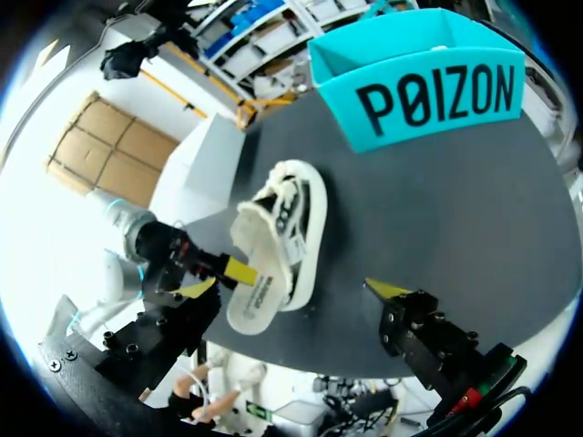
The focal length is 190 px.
Operator: what depth is the shoe @ (x=281, y=214) at
Robot: 26.1 cm
Operator: what depth is the insole @ (x=265, y=297) at
Robot: 23.9 cm
Operator: what depth is the shoebox @ (x=428, y=90) at
Robot: 17.7 cm
Operator: what depth is the spot at pixel (x=135, y=155) at
Robot: 111.5 cm
Operator: what depth is the spot at pixel (x=200, y=98) at
Robot: 177.5 cm
Operator: what depth is the spot at pixel (x=393, y=223) at
Robot: 24.9 cm
